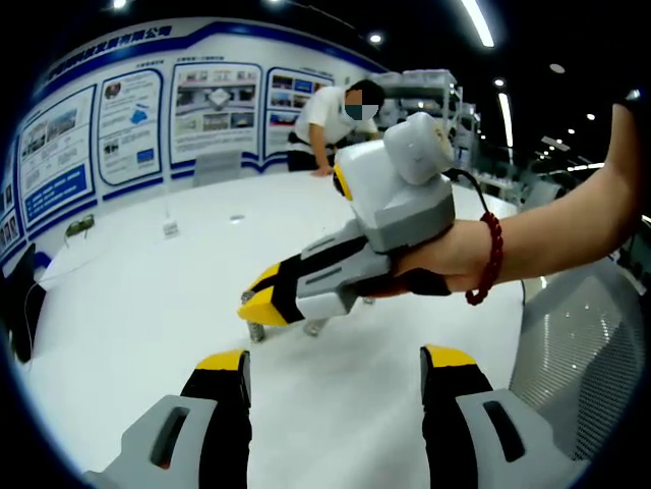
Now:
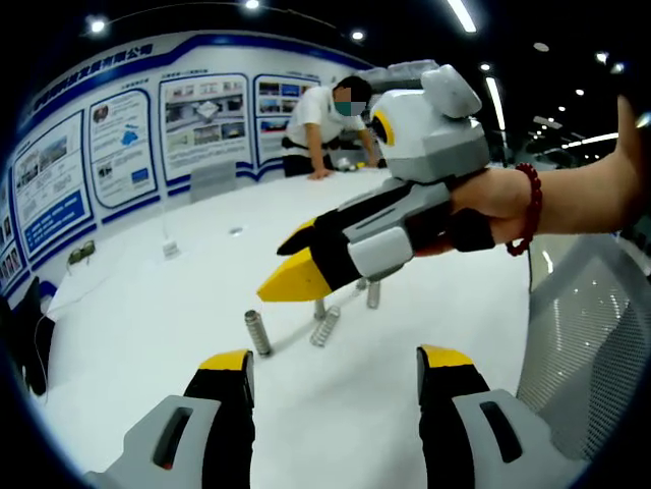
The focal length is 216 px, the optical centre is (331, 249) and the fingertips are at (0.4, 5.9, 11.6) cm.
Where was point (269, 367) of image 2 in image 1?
[261, 352]
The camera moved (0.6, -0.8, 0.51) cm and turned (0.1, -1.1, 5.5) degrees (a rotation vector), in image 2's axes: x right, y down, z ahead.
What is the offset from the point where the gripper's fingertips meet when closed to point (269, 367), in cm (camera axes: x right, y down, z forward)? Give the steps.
Same point in image 1: (261, 352)
Lens distortion: too large to triangulate
Depth ≈ 18.5 cm
Right of the camera ≈ -6.1 cm
Down from the camera ≈ 11.6 cm
Offset = (right, down, depth) − fingertips = (-6.1, 11.6, 18.5) − (0.4, 5.9, 11.6) = (-6.5, 5.7, 6.9) cm
Would closing now pinch that exact spot? no
